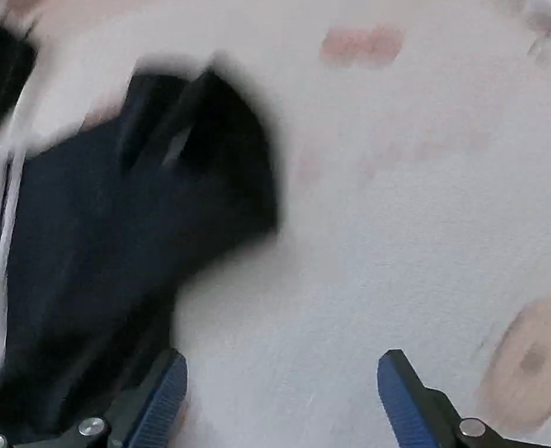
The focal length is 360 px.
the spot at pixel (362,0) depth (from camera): 27.8 cm
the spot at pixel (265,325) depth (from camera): 19.9 cm
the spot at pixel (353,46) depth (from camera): 25.8 cm
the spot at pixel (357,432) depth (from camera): 16.7 cm
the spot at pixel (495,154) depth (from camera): 20.2 cm
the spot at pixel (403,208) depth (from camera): 20.5 cm
